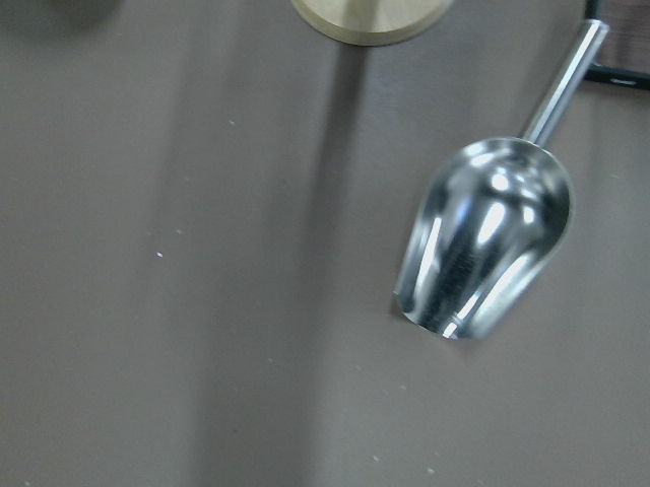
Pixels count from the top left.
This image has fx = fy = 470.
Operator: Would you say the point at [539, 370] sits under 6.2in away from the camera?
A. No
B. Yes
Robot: A.
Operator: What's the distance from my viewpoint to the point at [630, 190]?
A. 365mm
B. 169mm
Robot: A.
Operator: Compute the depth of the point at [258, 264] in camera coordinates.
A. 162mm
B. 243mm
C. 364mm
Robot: C.
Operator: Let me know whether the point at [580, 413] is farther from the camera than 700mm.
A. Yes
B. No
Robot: B.
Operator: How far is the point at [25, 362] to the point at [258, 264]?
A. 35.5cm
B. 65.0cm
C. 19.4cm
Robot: C.
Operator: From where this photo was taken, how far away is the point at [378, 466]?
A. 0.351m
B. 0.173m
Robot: A.
